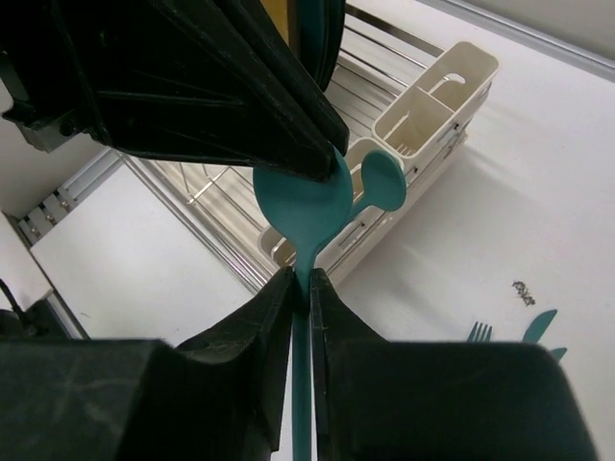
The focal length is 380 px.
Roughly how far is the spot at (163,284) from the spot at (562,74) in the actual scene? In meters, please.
0.605 m.

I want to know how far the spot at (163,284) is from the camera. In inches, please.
19.2 in.

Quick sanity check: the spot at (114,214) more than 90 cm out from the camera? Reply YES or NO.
NO.

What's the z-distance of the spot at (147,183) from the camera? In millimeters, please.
558 mm.

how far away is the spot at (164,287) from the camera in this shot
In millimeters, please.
487 mm.

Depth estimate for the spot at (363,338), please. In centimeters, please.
7.9 cm.

